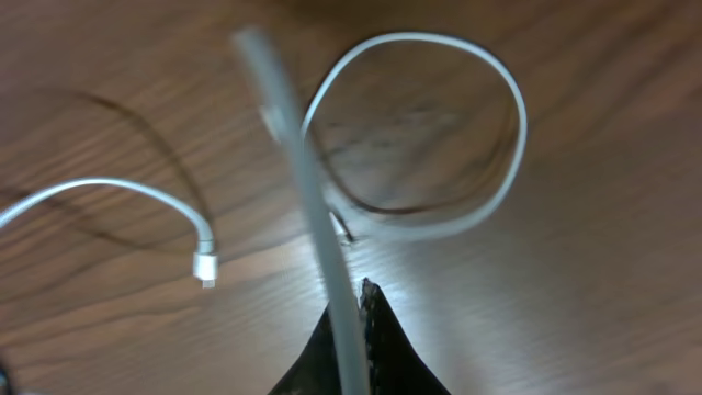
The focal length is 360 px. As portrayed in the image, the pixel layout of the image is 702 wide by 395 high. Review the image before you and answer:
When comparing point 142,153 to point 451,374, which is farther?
point 451,374

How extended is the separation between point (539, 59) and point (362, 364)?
16.8 cm

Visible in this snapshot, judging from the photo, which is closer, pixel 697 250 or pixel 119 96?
pixel 119 96

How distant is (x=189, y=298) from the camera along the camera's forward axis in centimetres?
21.7

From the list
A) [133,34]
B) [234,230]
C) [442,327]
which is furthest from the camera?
[442,327]

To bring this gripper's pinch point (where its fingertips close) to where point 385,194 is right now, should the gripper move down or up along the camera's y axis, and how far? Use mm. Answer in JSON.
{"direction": "up", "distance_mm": 36}

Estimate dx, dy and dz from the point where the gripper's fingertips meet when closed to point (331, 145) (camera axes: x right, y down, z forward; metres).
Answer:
(-0.008, -0.061, 0.089)

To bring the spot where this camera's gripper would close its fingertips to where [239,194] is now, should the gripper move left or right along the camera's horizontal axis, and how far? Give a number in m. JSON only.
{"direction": "left", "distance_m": 0.059}

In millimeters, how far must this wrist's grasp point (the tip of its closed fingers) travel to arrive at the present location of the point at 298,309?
133

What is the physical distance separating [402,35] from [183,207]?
14.5 cm

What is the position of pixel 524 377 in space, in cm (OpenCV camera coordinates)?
(11.9, 12.3, 23.8)

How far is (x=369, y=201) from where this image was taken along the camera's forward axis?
0.194 metres

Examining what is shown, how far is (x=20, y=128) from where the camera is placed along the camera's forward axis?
0.182 meters

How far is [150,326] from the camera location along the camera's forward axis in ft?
0.738

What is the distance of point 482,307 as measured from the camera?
0.716 ft

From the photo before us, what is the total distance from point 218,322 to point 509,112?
0.207 m

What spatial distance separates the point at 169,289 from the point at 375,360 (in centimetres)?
19.2

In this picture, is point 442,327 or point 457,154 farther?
point 442,327

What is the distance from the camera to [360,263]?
208mm

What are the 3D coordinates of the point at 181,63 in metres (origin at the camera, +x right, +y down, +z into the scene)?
(-0.080, -0.064, 0.170)

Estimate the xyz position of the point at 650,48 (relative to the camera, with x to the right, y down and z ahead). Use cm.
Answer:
(14.3, -6.9, 16.7)

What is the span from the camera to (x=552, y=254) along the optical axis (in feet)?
0.671

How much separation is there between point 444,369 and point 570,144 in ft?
0.523

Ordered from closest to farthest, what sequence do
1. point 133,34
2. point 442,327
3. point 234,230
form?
point 133,34 < point 234,230 < point 442,327

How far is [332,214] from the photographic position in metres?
0.197

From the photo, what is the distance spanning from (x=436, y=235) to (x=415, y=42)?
102mm

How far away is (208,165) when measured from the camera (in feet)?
0.616
